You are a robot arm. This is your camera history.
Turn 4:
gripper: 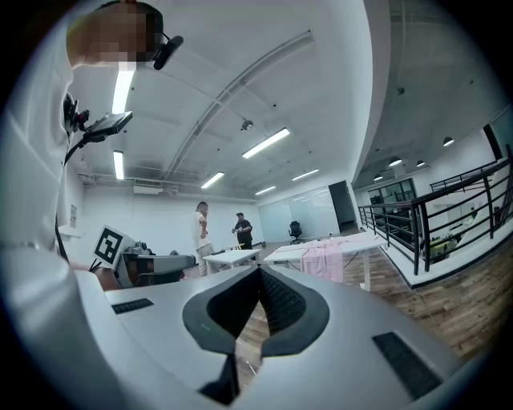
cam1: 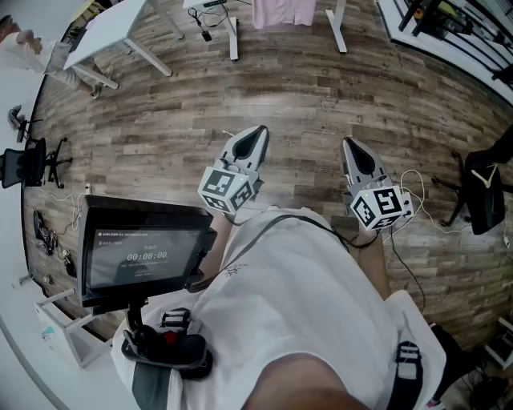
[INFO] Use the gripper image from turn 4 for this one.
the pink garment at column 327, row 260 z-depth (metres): 0.9
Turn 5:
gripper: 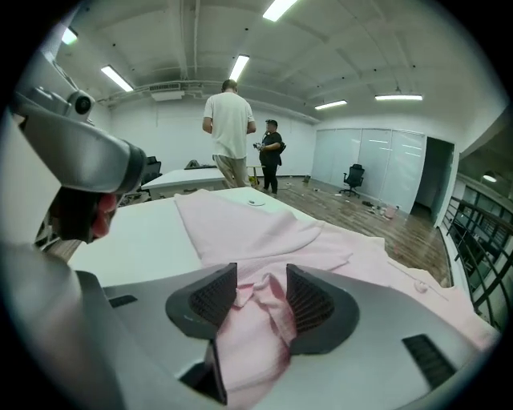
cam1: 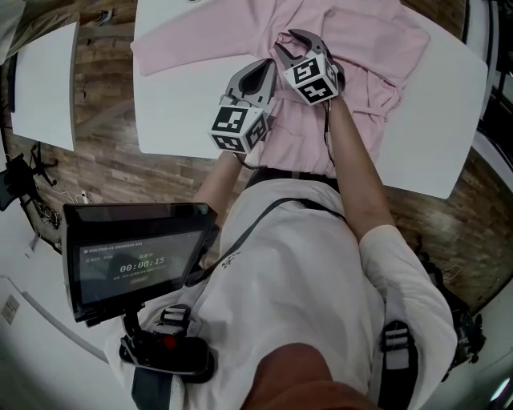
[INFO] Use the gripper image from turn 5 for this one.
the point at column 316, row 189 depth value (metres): 3.7
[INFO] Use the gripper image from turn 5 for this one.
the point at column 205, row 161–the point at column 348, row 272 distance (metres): 4.6
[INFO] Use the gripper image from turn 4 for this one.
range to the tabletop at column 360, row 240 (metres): 0.9
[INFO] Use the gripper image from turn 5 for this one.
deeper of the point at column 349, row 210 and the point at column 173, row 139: point at column 173, row 139
